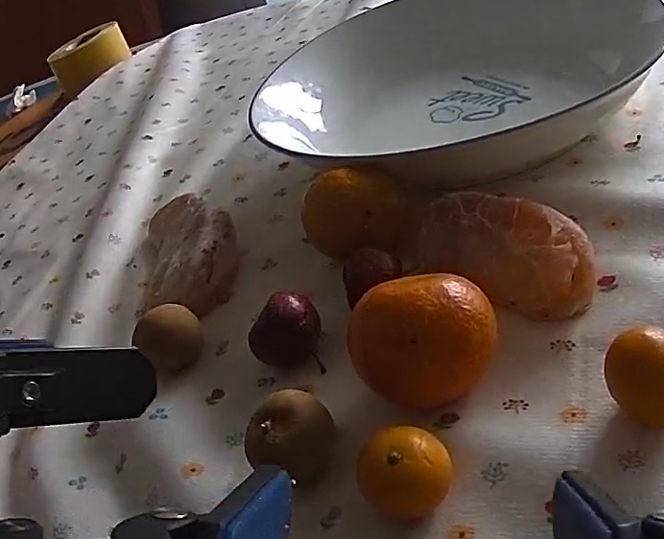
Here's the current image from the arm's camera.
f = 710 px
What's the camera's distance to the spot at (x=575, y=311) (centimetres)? 21.9 cm
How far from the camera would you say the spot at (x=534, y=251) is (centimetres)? 22.7 cm
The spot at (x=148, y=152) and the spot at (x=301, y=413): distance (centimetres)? 28.5 cm
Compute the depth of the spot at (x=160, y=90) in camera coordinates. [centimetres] 52.9 cm
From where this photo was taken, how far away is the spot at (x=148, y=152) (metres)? 0.442 m
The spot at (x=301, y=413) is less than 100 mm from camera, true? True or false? false
